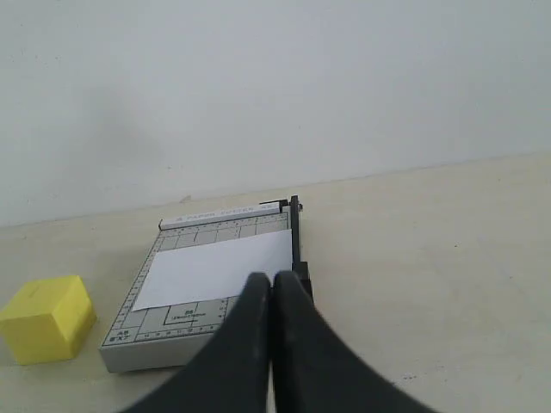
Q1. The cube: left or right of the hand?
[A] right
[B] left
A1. [B] left

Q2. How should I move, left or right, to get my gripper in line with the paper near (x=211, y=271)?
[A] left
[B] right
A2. [A] left

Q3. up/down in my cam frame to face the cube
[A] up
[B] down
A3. [B] down

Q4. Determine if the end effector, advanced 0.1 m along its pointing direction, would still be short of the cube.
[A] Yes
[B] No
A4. [A] Yes

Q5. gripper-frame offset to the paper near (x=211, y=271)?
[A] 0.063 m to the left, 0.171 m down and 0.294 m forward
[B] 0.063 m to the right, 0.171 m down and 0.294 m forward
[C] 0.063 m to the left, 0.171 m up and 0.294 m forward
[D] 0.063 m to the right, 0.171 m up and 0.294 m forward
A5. [A] 0.063 m to the left, 0.171 m down and 0.294 m forward

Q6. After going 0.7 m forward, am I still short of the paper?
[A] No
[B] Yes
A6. [A] No

